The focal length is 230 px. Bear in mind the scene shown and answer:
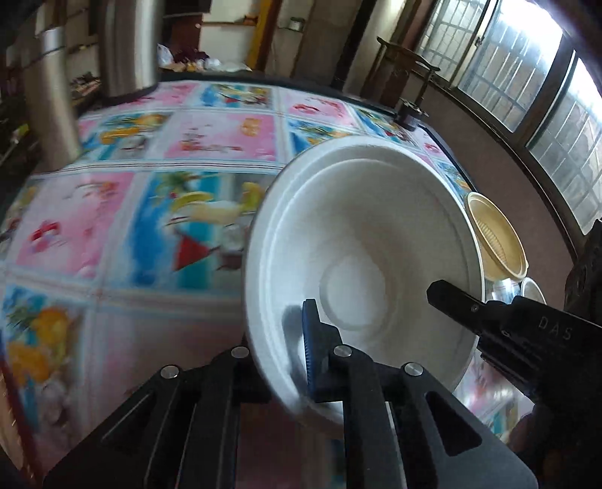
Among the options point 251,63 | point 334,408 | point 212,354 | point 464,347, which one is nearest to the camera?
point 334,408

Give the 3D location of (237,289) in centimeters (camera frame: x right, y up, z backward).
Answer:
(-3.5, -2.9, -15.5)

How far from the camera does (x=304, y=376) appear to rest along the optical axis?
74 mm

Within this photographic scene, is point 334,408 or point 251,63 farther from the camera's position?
point 251,63

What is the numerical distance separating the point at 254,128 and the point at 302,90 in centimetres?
23.8

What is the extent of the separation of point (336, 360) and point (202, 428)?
0.05 meters

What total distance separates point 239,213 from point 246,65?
7.243ft

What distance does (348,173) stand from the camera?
115mm

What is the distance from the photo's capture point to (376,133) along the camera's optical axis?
0.36 m

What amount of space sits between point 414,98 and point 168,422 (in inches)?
70.63

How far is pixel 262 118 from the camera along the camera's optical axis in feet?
0.97

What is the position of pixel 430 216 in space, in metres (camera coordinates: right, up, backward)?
(0.090, 0.019, -0.128)

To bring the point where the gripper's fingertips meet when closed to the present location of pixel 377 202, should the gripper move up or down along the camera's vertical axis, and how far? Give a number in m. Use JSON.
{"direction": "up", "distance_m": 0.061}

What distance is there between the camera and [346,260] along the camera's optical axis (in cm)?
13.4

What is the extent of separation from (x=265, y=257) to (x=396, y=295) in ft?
0.34

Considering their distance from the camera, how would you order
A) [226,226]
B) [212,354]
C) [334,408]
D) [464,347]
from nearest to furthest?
1. [334,408]
2. [464,347]
3. [212,354]
4. [226,226]

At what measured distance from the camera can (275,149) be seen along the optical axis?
0.830 feet

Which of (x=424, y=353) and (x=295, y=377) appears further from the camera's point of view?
(x=424, y=353)

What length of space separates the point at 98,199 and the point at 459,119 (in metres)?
1.56

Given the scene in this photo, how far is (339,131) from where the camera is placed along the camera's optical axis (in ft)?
1.07

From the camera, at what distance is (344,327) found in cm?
12.8

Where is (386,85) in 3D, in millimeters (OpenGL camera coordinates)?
(639, 1060, -1160)

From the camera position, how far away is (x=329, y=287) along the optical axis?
0.13m

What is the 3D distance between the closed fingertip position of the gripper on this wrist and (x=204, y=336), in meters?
0.06

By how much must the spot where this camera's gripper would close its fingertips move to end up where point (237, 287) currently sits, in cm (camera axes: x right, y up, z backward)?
(-3.5, 0.7, -2.6)

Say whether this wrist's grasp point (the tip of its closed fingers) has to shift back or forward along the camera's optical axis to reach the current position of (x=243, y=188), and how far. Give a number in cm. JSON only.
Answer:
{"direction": "forward", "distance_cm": 7.6}

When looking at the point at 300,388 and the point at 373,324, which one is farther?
the point at 373,324
